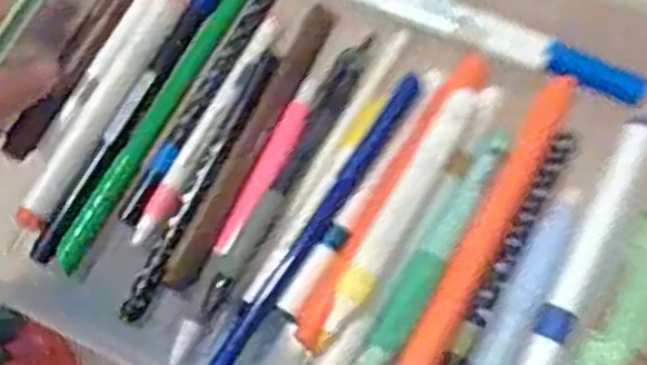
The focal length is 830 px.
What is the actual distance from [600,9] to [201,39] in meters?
0.359

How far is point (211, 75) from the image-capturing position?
39.0 cm

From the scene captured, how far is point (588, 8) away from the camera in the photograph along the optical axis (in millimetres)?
627

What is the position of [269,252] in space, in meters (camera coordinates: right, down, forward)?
(-0.022, 0.029, 0.349)

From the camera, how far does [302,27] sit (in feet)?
1.288

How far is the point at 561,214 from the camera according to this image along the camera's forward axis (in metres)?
0.336

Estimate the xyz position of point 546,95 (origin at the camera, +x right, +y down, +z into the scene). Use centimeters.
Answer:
(9.7, -3.8, 35.7)

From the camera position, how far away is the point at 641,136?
1.126 ft

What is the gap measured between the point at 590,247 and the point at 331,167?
0.371 ft

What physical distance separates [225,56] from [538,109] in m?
0.146

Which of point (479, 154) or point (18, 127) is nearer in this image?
point (479, 154)

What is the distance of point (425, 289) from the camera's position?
1.100 feet

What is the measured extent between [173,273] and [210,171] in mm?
48

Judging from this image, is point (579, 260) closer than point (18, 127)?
Yes

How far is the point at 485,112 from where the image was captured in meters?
0.353

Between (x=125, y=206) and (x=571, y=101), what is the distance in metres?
0.200

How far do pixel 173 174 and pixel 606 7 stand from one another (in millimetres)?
405

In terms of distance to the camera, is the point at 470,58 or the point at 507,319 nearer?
the point at 507,319

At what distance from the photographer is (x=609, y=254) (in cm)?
31.9

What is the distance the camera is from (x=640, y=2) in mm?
634

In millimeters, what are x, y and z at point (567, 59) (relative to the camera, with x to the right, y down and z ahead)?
(107, -54, 360)
